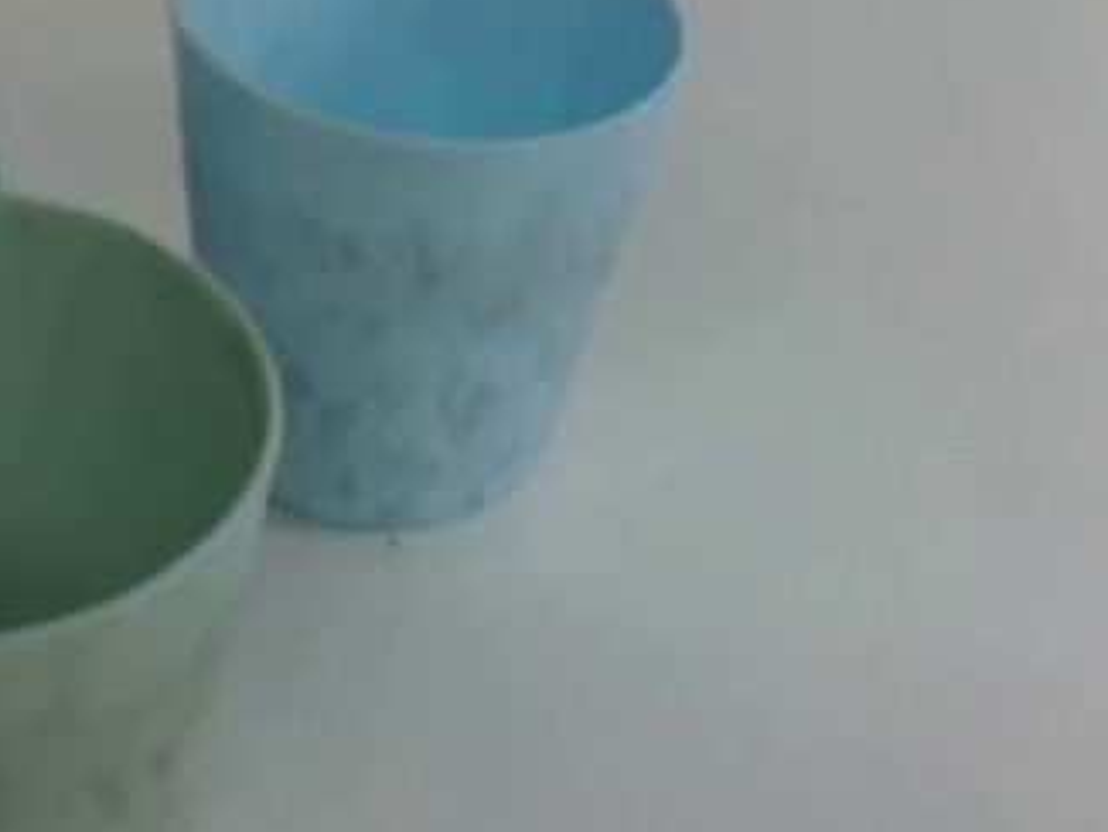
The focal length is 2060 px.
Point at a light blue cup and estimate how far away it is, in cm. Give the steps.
Pixel: (421, 189)
Endpoints: (189, 204), (635, 204)
Size in the image = 635 - 189 = 446 px
Physical size ≈ 6.7 cm
Distance = focal length * physical size / size in the image = 2060 * 6.7 / 446 = 30.9 cm
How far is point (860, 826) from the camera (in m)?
0.313
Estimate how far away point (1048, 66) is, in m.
0.500
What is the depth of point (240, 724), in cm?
31.4
